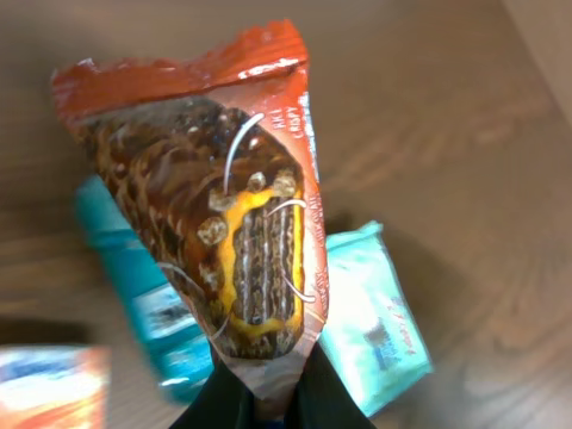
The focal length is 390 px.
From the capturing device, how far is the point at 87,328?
0.208 meters

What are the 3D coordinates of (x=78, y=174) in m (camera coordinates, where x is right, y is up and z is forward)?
(-0.127, 0.024, 0.229)

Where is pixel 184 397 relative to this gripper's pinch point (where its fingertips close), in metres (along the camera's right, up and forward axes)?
(-0.048, -0.062, 0.104)

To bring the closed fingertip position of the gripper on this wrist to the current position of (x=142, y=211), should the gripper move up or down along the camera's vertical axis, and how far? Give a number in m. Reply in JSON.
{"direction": "up", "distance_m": 0.034}

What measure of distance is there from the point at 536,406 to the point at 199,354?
1.188 feet

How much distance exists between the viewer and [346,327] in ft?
0.855

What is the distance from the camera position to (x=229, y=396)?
0.064m

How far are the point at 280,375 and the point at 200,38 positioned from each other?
302mm

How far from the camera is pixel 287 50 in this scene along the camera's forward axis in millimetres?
86

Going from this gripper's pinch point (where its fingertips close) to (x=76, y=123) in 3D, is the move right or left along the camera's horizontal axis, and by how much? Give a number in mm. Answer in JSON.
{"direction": "left", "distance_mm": 43}

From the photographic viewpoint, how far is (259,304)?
68 millimetres

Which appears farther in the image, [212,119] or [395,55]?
[395,55]

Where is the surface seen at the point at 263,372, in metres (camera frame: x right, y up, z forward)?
(-0.004, -0.027, 0.066)

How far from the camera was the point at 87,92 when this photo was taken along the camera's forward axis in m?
0.089

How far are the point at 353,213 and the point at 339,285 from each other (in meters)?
0.086

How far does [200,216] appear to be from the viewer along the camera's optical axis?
0.234 ft

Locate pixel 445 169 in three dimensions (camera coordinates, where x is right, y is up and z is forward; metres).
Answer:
(0.169, 0.048, 0.421)

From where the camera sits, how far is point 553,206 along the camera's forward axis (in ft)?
1.704

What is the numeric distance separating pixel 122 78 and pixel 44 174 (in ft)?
0.551

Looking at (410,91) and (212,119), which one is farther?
(410,91)

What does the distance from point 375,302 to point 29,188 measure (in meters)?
0.231

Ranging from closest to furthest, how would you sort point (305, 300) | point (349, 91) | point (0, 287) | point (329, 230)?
point (305, 300), point (0, 287), point (329, 230), point (349, 91)

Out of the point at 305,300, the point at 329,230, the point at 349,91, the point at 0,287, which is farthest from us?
the point at 349,91

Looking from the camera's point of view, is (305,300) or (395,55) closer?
(305,300)

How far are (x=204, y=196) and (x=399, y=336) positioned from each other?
244 millimetres

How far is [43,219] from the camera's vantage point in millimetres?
213

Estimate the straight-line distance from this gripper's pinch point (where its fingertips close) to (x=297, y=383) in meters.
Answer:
0.029
